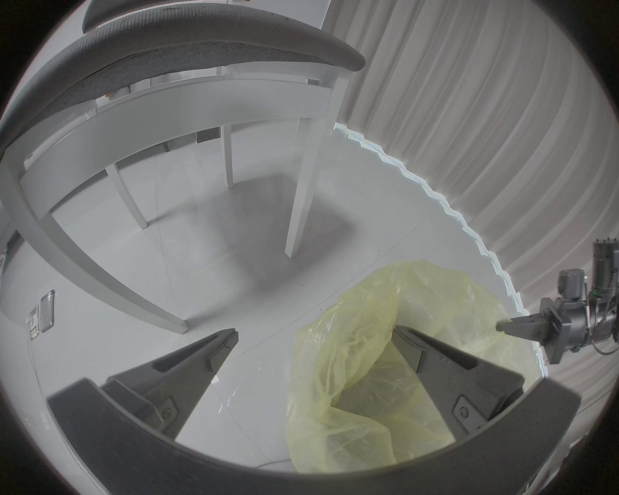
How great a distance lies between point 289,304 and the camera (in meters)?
0.389

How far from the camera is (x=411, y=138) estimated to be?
0.976 meters

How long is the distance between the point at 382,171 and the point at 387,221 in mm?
514

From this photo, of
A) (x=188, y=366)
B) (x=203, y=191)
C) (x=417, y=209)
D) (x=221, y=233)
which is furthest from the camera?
(x=417, y=209)

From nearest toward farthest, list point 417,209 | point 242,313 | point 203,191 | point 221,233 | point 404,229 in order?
point 242,313 < point 221,233 < point 203,191 < point 404,229 < point 417,209

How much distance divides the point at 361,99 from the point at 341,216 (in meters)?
1.234

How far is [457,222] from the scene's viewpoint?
90.8 cm

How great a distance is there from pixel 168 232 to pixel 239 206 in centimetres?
24.3

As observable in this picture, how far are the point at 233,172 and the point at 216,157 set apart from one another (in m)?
0.175

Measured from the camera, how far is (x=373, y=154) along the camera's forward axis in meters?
1.138

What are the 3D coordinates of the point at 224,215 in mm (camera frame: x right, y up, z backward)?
(-274, 106, -494)

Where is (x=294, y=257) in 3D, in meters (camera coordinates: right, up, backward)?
(-0.043, -0.023, -0.468)

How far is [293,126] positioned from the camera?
44.79 inches

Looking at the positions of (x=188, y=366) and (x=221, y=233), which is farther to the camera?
(x=221, y=233)

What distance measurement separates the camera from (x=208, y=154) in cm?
67.9

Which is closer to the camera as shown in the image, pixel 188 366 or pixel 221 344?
pixel 188 366

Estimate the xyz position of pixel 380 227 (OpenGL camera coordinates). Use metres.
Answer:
(0.280, 0.085, -0.633)

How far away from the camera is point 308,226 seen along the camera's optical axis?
55.0cm

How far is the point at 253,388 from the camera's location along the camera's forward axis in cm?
26.6

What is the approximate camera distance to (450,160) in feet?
2.687

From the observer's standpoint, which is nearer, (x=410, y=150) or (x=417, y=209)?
(x=417, y=209)

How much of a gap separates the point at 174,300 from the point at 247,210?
34.2cm

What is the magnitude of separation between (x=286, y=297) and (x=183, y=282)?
26.3 cm
